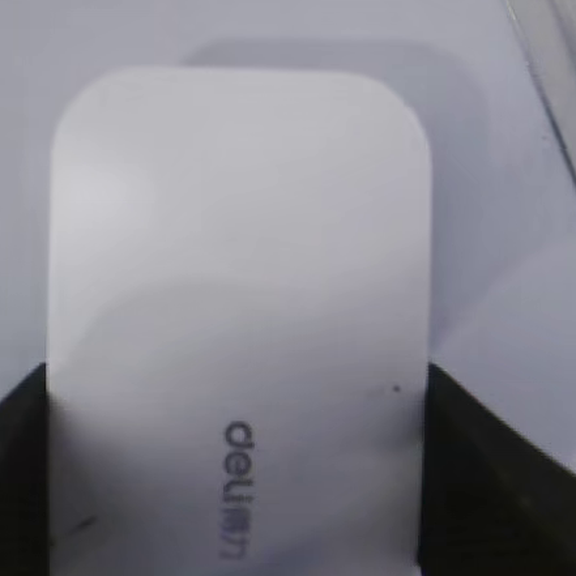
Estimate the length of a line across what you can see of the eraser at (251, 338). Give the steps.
Actual span ≈ 6.2 cm
Opposite edges: (48, 338), (427, 338)
Span in the image = 427 - 48 = 379 px
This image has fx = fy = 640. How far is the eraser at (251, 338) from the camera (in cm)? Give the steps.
Depth = focal length × actual span / span in the image = 640 × 6.2 / 379 = 10.5 cm
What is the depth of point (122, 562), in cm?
10.6
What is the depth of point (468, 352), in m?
0.14
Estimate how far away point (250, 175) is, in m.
0.11
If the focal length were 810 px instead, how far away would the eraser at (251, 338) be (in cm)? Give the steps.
Depth = focal length × actual span / span in the image = 810 × 6.2 / 379 = 13.3 cm
